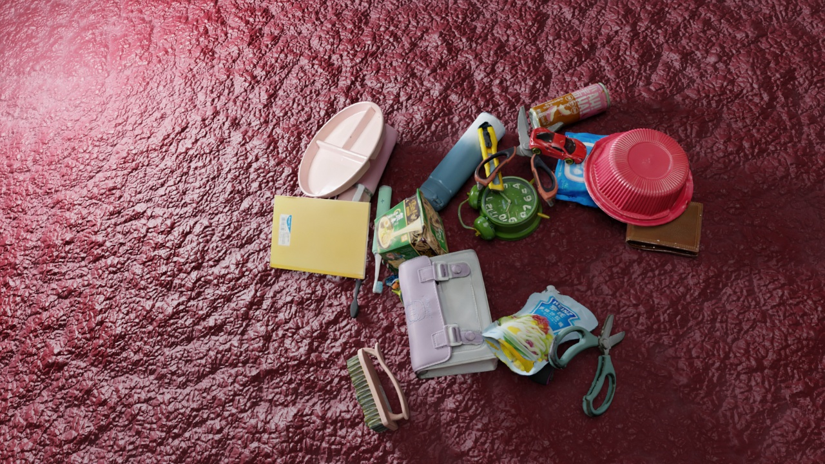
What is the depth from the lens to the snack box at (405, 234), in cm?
108.2
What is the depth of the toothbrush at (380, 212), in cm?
113.8
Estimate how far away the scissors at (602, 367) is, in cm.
93.2
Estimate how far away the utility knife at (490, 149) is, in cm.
110.3
